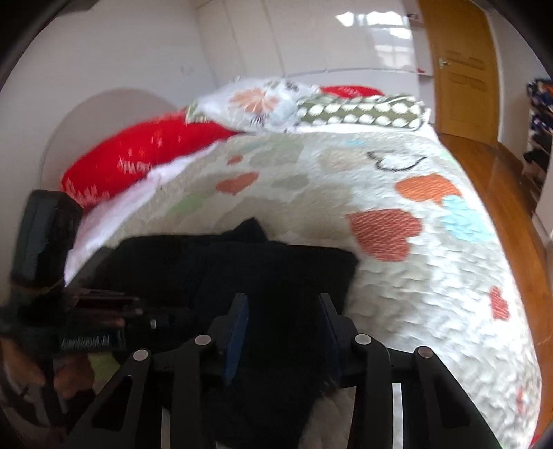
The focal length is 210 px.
The quilt @ column 397, row 165 is how far from the pants @ column 262, row 265 in cm?
Roughly 30.6 cm.

How far is the pants @ column 262, row 265 from where the picture was taken in cm?
Estimated at 19.5 cm.

What's the distance from my viewpoint to the quilt @ column 397, row 165 in cm?
Roughly 32.0 cm from the viewpoint.

distance the point at column 318, row 422 and the point at column 234, row 275
[cm]
Close to 14.7 cm.

Quick one: depth of the point at column 318, row 422 in cm?
About 11.0 cm from the camera.

What's the distance from my viewpoint to the point at column 400, row 375 in cm?
It's 6.2 cm away.

